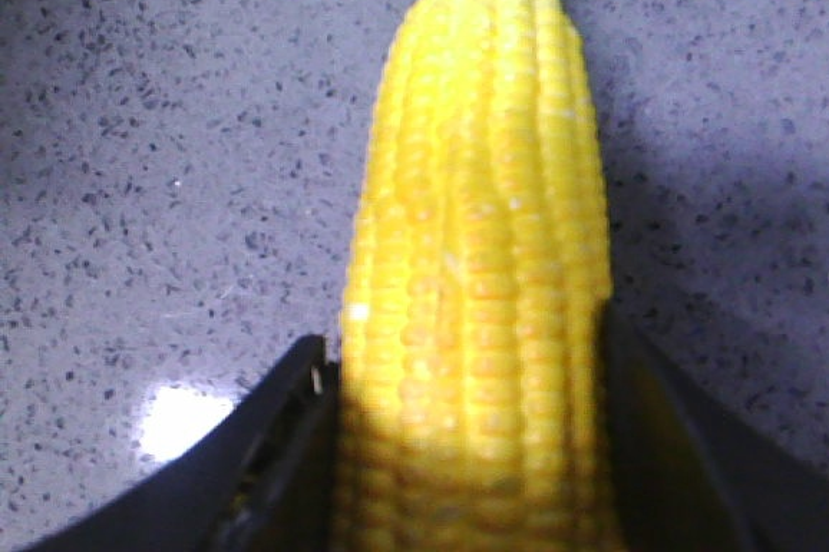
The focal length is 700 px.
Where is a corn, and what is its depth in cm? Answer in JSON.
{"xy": [479, 286], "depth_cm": 10.1}
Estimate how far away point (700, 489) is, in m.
0.072
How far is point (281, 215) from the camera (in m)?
0.166
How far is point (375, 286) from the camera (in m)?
0.107
